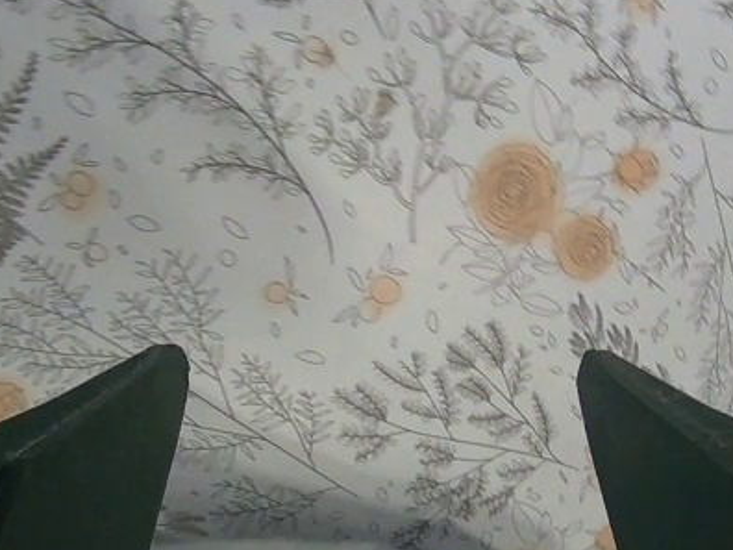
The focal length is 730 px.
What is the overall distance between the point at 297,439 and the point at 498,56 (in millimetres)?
169

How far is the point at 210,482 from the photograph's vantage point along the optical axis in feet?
0.933

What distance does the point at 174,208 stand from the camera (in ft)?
0.854

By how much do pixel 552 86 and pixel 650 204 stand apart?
69mm

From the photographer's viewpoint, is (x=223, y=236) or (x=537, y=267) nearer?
(x=223, y=236)

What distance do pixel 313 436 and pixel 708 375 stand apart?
0.610 feet

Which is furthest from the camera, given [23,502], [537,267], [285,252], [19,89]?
[537,267]

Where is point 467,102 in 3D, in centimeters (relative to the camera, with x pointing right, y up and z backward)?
(3.9, 6.6, -27.8)

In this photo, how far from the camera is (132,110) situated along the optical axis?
250mm

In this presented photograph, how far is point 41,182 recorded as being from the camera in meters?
0.248

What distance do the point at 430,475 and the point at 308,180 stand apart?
13.5cm

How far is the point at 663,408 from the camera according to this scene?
107mm

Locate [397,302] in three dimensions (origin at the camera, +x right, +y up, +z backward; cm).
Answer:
(1.2, -1.1, -28.8)

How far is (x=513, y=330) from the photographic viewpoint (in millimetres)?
303

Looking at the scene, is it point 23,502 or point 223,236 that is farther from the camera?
point 223,236

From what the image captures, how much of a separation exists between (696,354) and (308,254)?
0.614 ft

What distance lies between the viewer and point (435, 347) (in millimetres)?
296

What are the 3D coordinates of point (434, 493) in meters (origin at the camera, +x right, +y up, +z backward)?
(0.029, -0.094, -0.310)

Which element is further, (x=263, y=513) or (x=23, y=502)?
(x=263, y=513)

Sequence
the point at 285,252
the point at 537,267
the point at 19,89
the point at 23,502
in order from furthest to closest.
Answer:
the point at 537,267 → the point at 285,252 → the point at 19,89 → the point at 23,502

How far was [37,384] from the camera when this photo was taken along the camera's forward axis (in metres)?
0.261

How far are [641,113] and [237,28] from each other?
0.165m

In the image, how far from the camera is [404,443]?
0.988 ft
